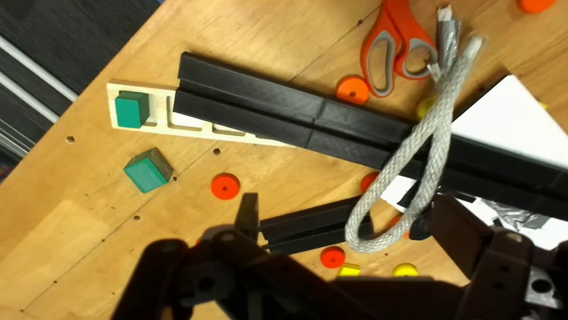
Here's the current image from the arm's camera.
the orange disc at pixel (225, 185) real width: 4 centimeters
